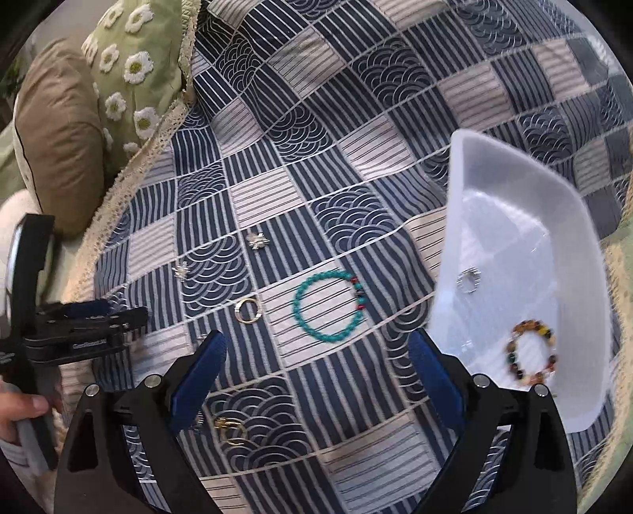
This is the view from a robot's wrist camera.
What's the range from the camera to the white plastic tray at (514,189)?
Somewhere near 22.1 centimetres.
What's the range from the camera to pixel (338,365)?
Somewhere near 17.3 centimetres.
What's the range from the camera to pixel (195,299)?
Somewhere near 20.8 centimetres.
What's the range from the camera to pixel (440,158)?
Somewhere near 25.0 centimetres.
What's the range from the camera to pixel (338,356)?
Somewhere near 17.7 centimetres.
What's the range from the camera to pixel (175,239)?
Somewhere near 24.4 centimetres.
